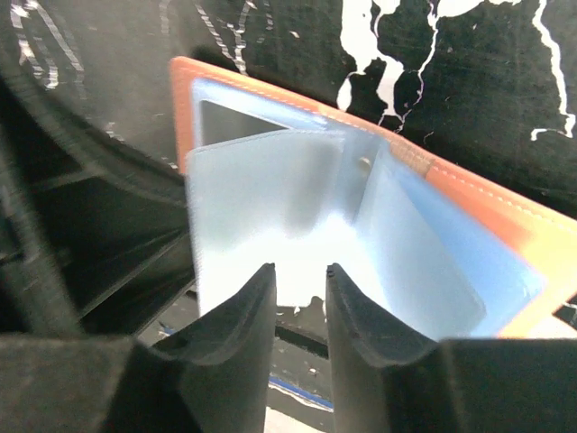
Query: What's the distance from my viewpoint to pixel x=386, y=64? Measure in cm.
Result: 11.8 cm
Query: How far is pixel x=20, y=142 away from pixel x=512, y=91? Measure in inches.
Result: 4.8 in
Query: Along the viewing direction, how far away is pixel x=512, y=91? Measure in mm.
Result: 106 mm
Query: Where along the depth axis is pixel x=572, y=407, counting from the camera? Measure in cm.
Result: 2.9 cm
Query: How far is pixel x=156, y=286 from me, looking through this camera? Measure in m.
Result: 0.140 m
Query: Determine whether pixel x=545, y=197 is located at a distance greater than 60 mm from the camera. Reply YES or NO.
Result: YES
